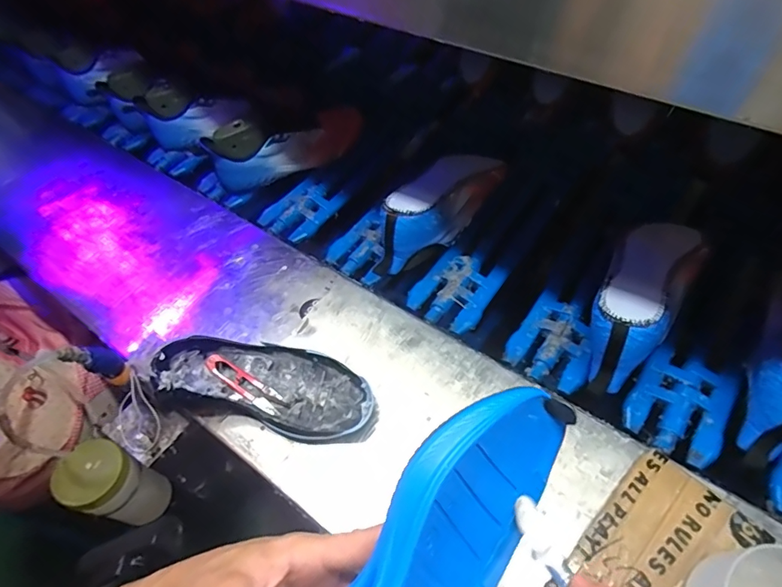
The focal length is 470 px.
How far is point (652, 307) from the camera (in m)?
0.487
